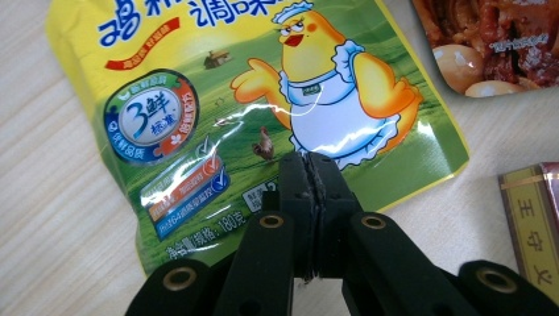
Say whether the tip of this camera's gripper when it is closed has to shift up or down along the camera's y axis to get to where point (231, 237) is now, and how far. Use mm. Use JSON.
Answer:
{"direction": "down", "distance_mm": 22}

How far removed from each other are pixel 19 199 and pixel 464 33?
22.4cm

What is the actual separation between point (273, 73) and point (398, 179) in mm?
65

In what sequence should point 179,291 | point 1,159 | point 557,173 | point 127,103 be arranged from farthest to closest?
point 1,159, point 127,103, point 557,173, point 179,291

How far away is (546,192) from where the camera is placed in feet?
0.310

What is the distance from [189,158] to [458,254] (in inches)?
4.45

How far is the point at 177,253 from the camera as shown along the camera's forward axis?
0.106 meters

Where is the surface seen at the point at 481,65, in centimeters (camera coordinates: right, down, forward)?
(8.8, -4.1, 12.4)

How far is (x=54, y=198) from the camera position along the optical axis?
0.448ft

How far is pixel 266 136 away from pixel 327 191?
0.135 ft

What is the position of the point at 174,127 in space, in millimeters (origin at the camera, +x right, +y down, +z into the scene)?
(-42, -12, 114)

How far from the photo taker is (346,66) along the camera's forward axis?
11.7 centimetres

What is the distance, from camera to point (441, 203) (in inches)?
4.68

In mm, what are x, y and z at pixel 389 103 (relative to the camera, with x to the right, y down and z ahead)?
(43, -22, 113)

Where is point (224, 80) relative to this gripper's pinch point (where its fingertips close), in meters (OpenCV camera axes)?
(-0.032, -0.039, 0.003)

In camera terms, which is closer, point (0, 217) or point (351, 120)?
point (351, 120)

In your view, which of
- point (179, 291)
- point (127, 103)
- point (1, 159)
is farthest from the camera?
point (1, 159)

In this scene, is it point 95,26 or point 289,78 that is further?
point 95,26

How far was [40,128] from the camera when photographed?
0.482 feet

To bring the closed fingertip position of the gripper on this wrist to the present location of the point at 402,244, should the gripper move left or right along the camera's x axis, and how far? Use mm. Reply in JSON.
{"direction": "right", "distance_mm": 17}

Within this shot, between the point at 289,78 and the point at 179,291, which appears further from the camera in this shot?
the point at 289,78

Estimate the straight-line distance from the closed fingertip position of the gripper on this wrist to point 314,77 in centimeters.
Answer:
4.0

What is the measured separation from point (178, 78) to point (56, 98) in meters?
0.082

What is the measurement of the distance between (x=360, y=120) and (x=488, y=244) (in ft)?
0.236

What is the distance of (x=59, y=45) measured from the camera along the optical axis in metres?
0.141

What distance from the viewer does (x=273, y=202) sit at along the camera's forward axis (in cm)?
8.5

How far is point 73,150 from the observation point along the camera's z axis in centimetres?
14.2
